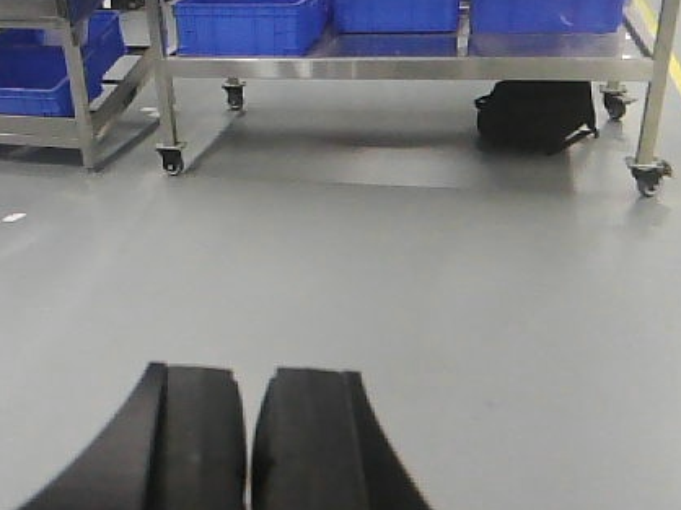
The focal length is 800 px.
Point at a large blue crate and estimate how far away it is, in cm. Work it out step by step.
Location: (264, 20)
Edge pixels: (176, 17), (328, 17)
Apparent size = 328 - 176 = 152 px
Actual size ~ 48.6 cm
Distance = focal length * actual size / apparent size = 800 * 48.6 / 152 = 255.8 cm
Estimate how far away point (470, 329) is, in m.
1.69
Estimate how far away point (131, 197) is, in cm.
239.8
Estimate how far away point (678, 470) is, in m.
1.31
